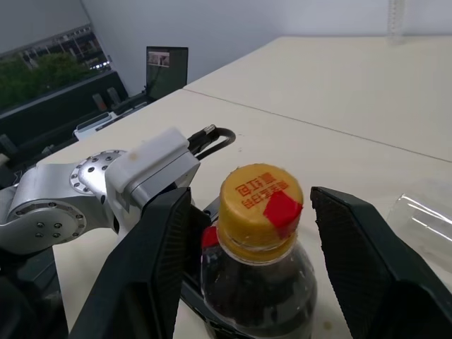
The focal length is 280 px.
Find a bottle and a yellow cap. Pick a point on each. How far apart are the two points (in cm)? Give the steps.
Bottle: at (259, 285), depth ≈ 10.3 cm
Yellow cap: at (261, 197), depth ≈ 8.6 cm
Gap in the image plane ≈ 3.4 cm
Depth gap = 10.3 - 8.6 = 1.7 cm
Straight-line distance = √(gap in the image plane² + depth gap²) = √(3.4² + 1.7²) = 3.8 cm
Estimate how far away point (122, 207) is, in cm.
15.0
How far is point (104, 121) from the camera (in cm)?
102.5
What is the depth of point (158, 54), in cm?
96.2
